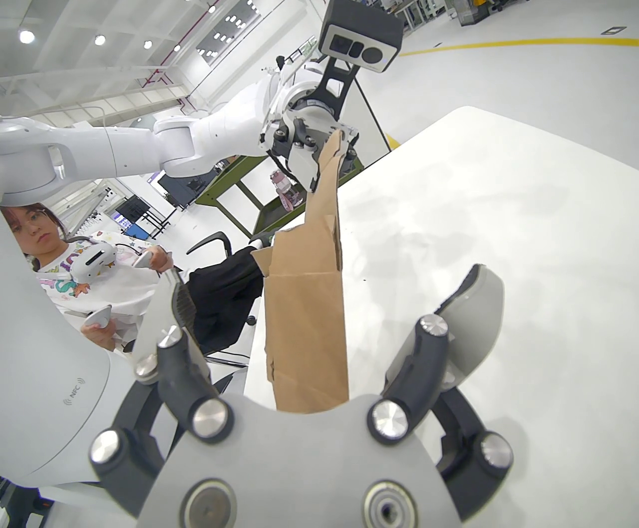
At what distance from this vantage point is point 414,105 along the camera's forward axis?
5.377ft

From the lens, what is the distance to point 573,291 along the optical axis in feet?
0.674

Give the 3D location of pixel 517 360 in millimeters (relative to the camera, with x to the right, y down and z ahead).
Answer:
(181, 100, 202)

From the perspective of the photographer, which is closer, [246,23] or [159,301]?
[159,301]

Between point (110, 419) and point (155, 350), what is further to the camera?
point (110, 419)

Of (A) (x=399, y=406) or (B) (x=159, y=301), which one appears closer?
(A) (x=399, y=406)

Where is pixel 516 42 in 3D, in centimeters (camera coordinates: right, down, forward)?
(123.6, -129.2, 132.4)

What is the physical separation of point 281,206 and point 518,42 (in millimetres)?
1792

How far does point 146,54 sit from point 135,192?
287.8 cm

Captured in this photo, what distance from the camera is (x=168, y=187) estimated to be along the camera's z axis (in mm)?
4032

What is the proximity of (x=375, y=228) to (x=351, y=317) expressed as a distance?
0.177 metres

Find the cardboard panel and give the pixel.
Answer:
[305,319]

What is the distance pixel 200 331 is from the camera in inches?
26.63

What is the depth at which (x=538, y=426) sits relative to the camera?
6.54 inches

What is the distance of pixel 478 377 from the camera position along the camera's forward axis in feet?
0.702

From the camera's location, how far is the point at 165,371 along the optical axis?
66 mm

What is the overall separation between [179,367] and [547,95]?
155.7 centimetres

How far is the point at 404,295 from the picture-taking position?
0.323 meters
